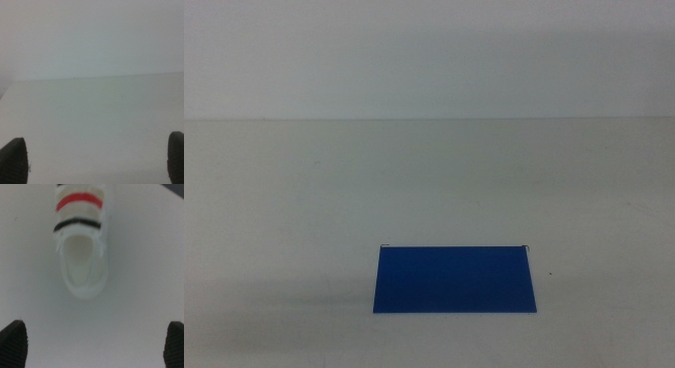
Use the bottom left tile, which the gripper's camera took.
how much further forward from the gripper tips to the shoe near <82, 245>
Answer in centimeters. 13.6
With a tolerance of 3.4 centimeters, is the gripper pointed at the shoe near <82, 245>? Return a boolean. True
